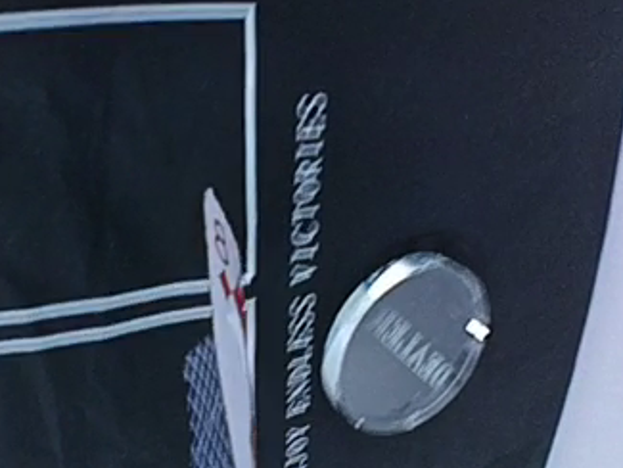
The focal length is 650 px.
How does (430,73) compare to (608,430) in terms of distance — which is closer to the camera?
(430,73)

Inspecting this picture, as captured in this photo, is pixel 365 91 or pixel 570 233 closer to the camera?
pixel 365 91

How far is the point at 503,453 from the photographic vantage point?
266 mm

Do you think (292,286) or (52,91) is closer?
(52,91)

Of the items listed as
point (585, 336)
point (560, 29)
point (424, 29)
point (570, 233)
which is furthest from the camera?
point (585, 336)

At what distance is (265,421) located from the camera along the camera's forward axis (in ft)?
0.636

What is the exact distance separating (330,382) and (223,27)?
10.9 centimetres

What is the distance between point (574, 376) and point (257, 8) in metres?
0.220

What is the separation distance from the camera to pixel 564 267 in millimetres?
247

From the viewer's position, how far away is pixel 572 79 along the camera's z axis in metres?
0.218

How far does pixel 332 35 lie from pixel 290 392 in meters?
0.105

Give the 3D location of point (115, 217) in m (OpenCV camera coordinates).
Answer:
(-0.046, -0.004, 0.151)

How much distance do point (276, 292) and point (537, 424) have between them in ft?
0.525

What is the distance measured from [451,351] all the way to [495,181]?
0.191 ft

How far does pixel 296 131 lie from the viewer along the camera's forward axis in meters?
0.169

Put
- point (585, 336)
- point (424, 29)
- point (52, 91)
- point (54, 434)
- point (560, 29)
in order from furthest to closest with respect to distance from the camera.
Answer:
point (585, 336)
point (560, 29)
point (424, 29)
point (54, 434)
point (52, 91)

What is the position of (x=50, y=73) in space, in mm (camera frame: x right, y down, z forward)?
(-57, -36, 133)

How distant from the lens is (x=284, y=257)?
0.587 ft

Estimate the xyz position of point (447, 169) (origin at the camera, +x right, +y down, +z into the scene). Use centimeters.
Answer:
(4.2, -2.0, 19.9)

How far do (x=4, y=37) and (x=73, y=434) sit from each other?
104mm

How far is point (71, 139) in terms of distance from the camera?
0.460ft

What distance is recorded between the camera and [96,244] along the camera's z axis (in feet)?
0.494

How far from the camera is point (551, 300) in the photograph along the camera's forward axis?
24.8 cm
